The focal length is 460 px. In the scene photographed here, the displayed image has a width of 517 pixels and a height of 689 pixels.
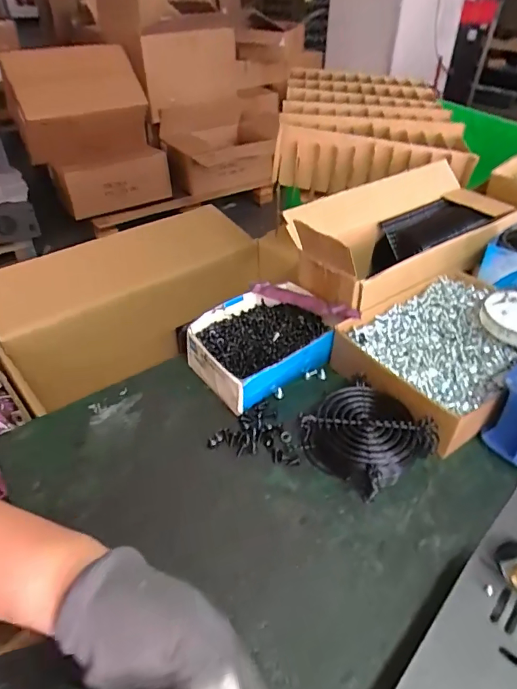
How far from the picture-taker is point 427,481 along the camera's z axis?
0.414 meters

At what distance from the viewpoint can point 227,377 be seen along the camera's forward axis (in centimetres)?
45.2

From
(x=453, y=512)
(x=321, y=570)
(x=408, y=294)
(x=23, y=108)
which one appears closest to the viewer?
(x=321, y=570)

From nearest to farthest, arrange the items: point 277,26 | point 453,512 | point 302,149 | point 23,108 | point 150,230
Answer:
1. point 453,512
2. point 302,149
3. point 150,230
4. point 23,108
5. point 277,26

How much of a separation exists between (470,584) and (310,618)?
0.117m

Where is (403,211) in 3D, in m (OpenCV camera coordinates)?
(0.196, -0.180, 0.629)

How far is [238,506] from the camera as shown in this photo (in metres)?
0.396

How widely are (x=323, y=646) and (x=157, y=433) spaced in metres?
0.230

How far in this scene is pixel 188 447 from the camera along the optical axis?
0.439 m

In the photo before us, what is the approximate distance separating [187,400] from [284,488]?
140mm

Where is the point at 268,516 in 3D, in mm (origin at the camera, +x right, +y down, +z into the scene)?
(9, 143, 387)

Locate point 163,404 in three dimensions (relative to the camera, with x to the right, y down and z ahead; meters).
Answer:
(-0.099, 0.062, 0.479)

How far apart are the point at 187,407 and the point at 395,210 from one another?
38.5 cm

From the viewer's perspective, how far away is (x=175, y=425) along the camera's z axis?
18.03 inches

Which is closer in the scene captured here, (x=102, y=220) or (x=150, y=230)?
(x=150, y=230)

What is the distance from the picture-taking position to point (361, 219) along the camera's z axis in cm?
59.1

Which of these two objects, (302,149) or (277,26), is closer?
(302,149)

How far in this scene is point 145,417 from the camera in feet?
1.534

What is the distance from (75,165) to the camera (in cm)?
198.8

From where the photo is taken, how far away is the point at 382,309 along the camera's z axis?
522mm

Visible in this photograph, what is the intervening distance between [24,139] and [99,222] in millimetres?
434

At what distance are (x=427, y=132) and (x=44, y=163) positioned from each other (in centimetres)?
183.8
